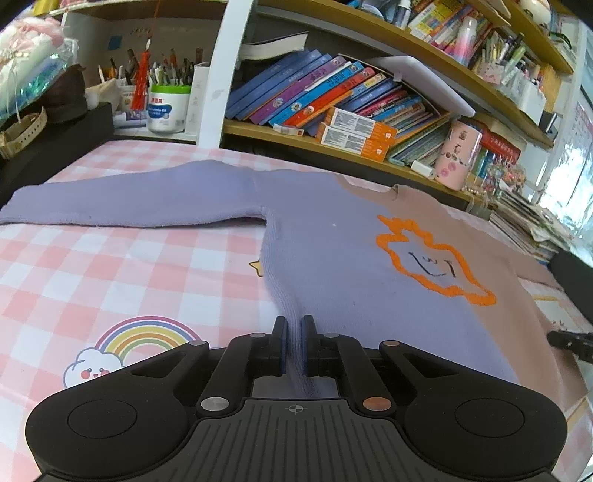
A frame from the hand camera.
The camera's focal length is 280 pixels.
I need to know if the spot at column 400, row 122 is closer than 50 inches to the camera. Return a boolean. true
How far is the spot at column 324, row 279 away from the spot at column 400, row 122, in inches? 20.1
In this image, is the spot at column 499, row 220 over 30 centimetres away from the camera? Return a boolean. true
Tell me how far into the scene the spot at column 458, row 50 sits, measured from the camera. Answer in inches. 16.6
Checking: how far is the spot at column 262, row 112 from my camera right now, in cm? 50.6
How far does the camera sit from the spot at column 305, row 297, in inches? 7.5
